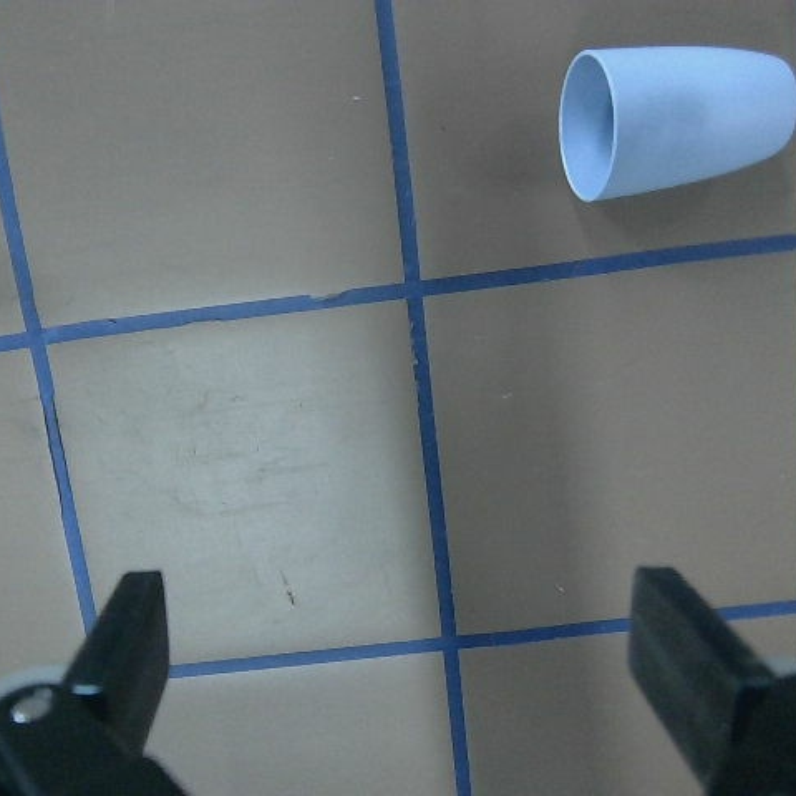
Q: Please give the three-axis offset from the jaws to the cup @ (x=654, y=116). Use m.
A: Right 0.139 m; up 0.128 m; forward 0.263 m.
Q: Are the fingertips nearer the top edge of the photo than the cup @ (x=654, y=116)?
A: No.
